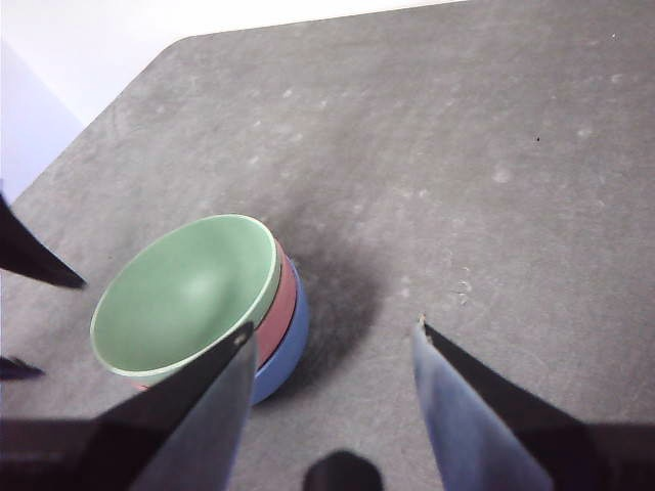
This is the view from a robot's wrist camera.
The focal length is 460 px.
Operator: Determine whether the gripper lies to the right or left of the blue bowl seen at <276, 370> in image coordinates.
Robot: right
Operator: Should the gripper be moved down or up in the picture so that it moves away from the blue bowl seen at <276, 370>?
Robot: up
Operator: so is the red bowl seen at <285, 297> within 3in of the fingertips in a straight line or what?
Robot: no
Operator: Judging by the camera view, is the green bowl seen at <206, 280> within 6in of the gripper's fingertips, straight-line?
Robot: no
